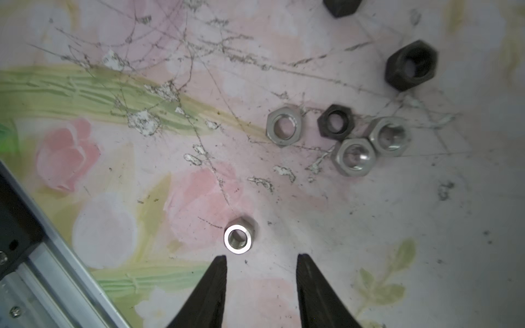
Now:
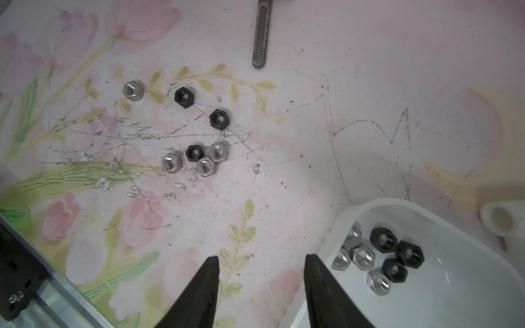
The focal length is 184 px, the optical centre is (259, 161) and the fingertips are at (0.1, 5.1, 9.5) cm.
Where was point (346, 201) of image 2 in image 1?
out of view
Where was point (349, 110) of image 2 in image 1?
out of view
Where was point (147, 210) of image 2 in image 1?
[217, 194]
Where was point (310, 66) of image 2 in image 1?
out of view
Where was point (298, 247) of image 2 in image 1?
out of view
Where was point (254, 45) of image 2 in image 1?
out of view
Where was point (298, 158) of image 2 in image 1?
out of view
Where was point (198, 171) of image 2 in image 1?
[336, 161]
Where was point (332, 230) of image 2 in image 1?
out of view
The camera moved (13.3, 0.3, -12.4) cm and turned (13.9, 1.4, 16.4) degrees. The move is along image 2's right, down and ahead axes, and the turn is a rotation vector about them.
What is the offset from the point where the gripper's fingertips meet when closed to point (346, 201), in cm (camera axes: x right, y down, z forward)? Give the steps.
Match in image 1: out of view, so can't triangulate
Estimated depth: about 23.4 cm
Right of the camera: about 11.0 cm
Down from the camera: about 4.6 cm
Offset = (right, down, depth) - fingertips = (11.0, 4.6, 23.4) - (0.1, 5.1, 9.5) = (10.9, -0.5, 13.9) cm
Is that point where the fingertips would close? no
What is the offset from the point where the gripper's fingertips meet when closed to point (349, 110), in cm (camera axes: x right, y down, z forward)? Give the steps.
Match in image 1: out of view, so can't triangulate
Estimated depth: about 24.7 cm
Right of the camera: about 12.1 cm
Down from the camera: about -6.4 cm
Offset = (right, down, depth) - fingertips = (12.1, -6.4, 24.7) - (0.1, 5.1, 9.5) = (12.0, -11.5, 15.2) cm
Is that point where the fingertips would close? no
